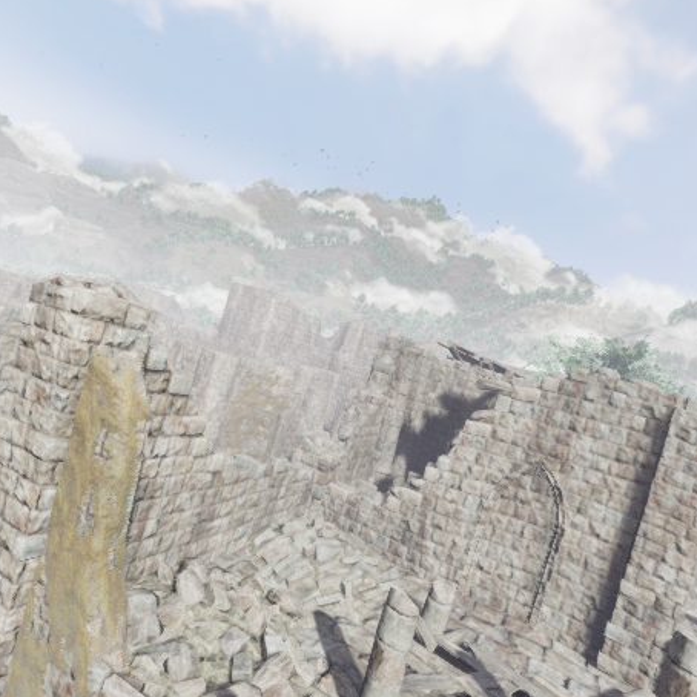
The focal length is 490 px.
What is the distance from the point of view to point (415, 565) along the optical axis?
1458 centimetres

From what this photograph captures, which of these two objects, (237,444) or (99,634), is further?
(237,444)

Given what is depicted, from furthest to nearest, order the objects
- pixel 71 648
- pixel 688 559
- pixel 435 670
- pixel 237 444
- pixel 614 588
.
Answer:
1. pixel 237 444
2. pixel 614 588
3. pixel 688 559
4. pixel 435 670
5. pixel 71 648

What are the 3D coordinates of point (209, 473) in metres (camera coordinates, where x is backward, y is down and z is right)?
(-11.04, 2.81, -3.12)

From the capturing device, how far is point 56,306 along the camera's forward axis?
735cm

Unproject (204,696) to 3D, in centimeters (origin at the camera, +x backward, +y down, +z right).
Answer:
(-739, 515, -213)

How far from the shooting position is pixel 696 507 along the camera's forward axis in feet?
38.8

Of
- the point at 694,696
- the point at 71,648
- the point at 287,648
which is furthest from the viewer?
the point at 287,648

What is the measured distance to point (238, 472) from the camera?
12.5m

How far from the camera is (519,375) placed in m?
24.2

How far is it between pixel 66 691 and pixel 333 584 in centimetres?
634

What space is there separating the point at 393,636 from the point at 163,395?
5652 mm

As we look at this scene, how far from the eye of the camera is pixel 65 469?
7315mm

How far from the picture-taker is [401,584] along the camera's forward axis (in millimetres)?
13360

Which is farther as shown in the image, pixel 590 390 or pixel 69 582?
pixel 590 390

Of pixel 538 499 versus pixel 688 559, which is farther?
pixel 538 499

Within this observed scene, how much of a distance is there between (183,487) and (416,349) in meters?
13.3

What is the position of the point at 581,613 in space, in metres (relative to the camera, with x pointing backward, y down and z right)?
(-12.69, 6.67, 5.85)

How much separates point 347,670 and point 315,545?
139 inches

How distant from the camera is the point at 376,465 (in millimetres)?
19850

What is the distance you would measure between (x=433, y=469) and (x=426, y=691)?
20.4 ft

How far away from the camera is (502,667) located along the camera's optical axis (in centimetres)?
1042

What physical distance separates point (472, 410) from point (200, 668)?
1858 centimetres
